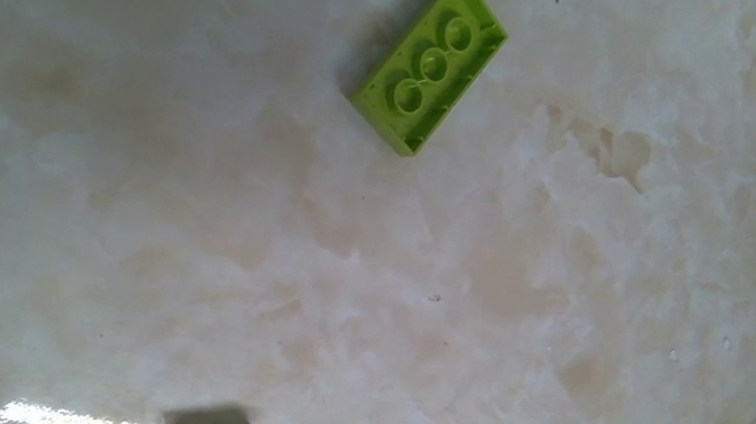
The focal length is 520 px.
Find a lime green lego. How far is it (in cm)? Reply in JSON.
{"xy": [413, 90], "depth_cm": 19.4}
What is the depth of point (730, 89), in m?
0.281
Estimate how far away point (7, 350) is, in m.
0.163
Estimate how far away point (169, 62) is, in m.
0.167
